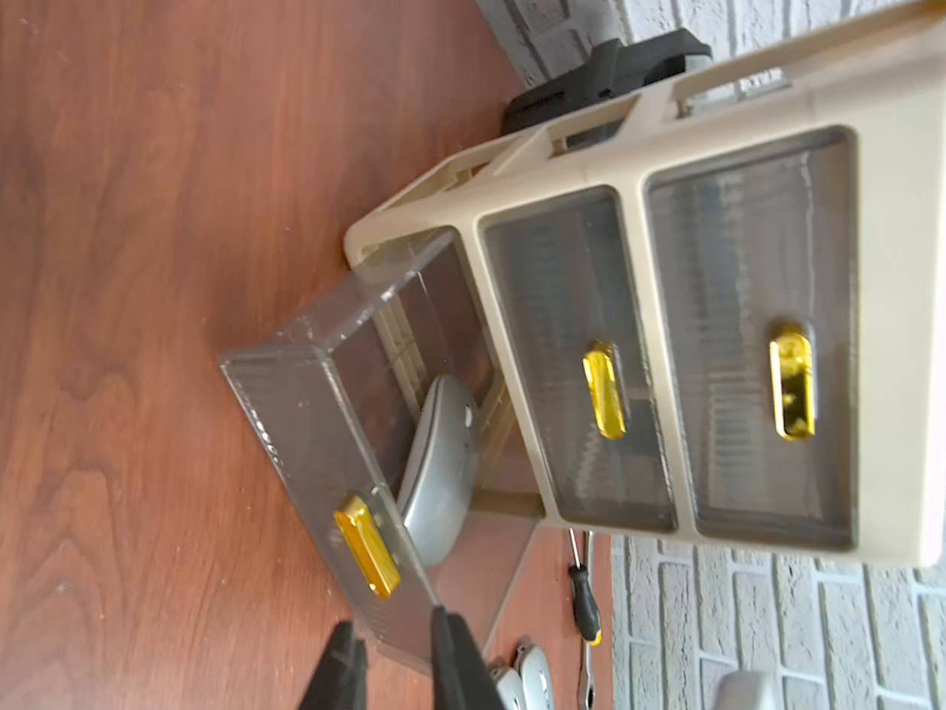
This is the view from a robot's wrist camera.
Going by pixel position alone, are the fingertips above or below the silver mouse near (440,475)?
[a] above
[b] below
b
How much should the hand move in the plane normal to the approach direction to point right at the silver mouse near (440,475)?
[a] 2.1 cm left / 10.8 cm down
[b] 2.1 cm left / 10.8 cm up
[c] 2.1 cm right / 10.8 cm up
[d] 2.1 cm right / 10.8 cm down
d
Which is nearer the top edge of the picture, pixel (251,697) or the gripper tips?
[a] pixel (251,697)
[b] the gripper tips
b
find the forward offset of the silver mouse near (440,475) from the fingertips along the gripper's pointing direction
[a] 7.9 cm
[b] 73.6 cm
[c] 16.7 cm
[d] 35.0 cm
c
